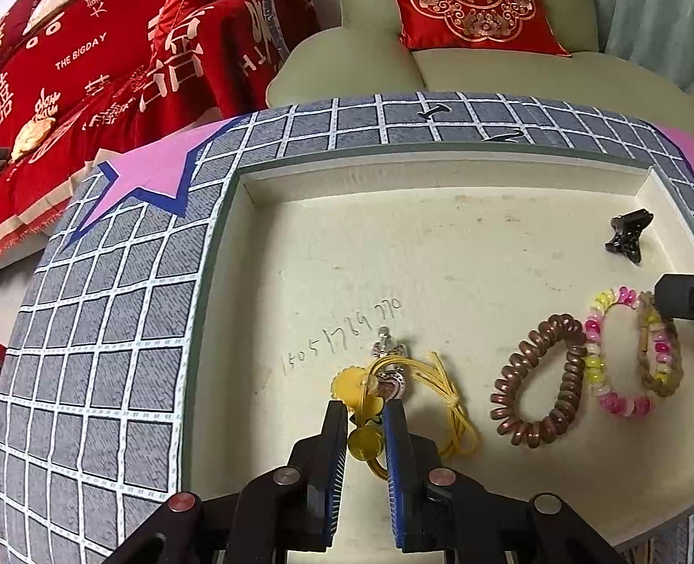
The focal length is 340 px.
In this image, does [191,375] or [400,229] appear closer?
[191,375]

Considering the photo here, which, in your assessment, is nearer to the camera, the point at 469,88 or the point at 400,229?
the point at 400,229

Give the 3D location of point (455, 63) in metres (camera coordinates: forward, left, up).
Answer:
(0.565, -0.206, 0.450)

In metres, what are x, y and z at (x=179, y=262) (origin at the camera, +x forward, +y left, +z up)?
(0.207, 0.111, 0.015)

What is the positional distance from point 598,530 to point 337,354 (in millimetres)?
153

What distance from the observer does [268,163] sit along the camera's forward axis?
7.52 inches

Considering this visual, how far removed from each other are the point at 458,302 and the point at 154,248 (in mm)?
205

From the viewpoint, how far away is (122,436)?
0.485ft

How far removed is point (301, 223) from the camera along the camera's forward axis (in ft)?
0.66

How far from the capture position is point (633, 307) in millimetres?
142

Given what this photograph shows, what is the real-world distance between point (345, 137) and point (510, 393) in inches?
8.53

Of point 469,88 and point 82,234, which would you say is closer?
point 82,234

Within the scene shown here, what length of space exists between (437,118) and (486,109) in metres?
0.05

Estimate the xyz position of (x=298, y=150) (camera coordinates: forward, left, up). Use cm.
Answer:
(25.0, 3.8, 10.2)

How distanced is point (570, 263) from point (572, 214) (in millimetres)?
43

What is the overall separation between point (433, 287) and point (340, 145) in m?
0.14

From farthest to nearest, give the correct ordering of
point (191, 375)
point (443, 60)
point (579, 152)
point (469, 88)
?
point (443, 60), point (469, 88), point (579, 152), point (191, 375)

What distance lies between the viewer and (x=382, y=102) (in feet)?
0.92

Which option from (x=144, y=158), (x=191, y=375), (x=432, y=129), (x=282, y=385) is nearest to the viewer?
(x=191, y=375)

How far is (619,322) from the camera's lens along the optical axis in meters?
0.14

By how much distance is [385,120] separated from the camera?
10.27 inches

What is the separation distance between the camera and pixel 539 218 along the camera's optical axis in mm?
185

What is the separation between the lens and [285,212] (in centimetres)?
20.9
